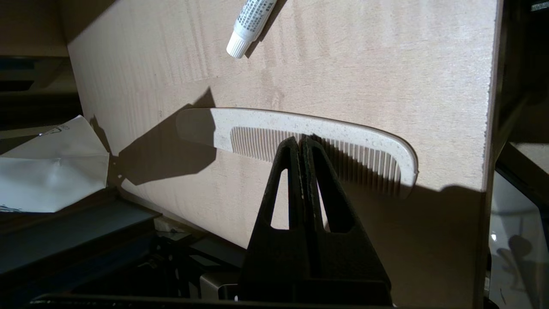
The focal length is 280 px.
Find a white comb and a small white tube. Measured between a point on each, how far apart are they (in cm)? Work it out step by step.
White comb: pixel (372, 157), depth: about 10.9 cm
Small white tube: pixel (239, 41), depth: about 13.0 cm
Difference across the image: about 7.8 cm
Depth difference = 13.0 - 10.9 = 2.1 cm
Straight-line distance = sqrt(difference across the image^2 + depth difference^2) = sqrt(7.8^2 + 2.1^2) = 8.1 cm
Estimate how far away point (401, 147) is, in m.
0.099
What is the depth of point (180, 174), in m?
0.230
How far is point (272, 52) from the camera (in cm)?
13.1
